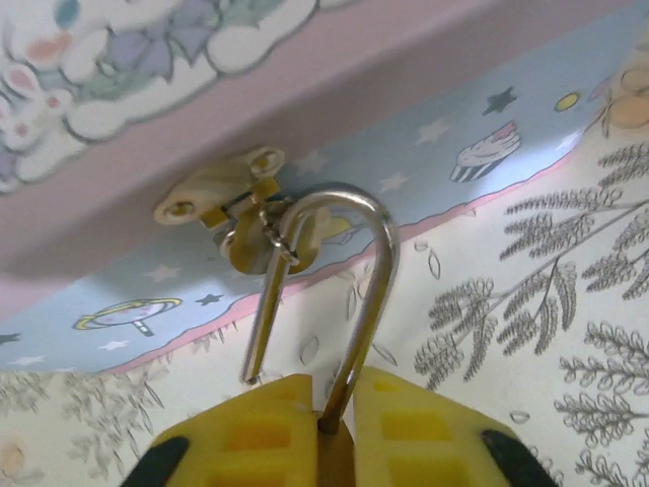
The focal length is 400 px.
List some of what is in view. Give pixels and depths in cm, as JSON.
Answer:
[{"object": "counter", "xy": [568, 335], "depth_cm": 9.9}, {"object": "padlock", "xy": [373, 294], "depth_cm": 7.9}, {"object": "little brass hasp", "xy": [218, 193], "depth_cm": 6.4}, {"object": "shackle", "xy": [339, 193], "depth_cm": 7.2}]

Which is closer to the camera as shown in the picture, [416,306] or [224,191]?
[224,191]

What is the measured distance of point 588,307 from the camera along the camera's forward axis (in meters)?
0.099

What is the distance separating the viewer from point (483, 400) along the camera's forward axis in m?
0.099

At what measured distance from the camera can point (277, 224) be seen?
0.074m

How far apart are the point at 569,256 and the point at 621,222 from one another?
0.053 ft

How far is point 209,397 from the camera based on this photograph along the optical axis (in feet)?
0.389

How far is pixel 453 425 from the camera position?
66mm

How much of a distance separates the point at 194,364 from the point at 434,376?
7.3cm

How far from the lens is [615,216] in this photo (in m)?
0.104

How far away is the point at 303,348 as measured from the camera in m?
0.116

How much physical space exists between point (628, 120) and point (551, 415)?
8.4cm

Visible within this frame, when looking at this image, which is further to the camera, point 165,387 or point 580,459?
point 165,387

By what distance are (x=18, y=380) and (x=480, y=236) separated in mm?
164

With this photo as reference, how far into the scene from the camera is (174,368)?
0.125 meters

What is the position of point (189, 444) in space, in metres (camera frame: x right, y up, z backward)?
(-0.022, -0.031, -0.061)

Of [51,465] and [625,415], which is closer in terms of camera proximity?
[625,415]

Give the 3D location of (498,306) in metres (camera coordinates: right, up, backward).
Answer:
(0.045, -0.017, -0.105)
